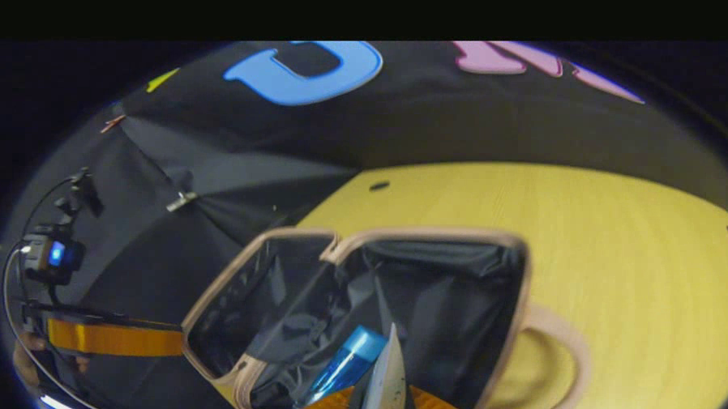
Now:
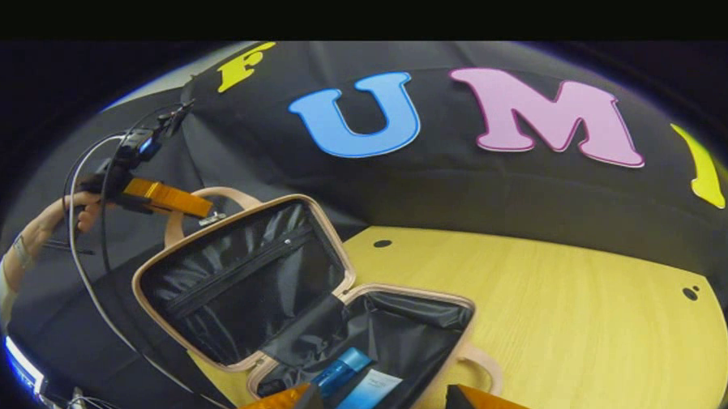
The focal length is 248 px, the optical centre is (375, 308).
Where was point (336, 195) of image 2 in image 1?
[309, 146]
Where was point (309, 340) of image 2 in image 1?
[299, 324]
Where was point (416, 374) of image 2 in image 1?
[458, 353]
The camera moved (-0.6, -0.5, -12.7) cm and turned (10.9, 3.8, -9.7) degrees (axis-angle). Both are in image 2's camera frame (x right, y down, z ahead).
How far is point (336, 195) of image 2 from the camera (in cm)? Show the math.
Match in image 1: (309, 146)
Lens distortion: too large to triangulate
Depth by eye ≈ 61.7 cm
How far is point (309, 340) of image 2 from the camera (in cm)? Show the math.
Match in image 1: (299, 324)
Lens distortion: small
With the camera's turn undone = (299, 324) rotated by (-10.9, -3.8, 9.7) degrees = (273, 358)
Parallax in x = 273 − 309 = -36 px
Pixels from centre = 273 − 375 = -102 px
Depth = (focal length × move right − pixels from centre × move ahead) / parallax = (248 × (-0.6) − (-102) × (-12.7)) / (-36) = (-148.8 − 1295.4) / (-36) = -1444.2 / (-36) = 40.1 cm
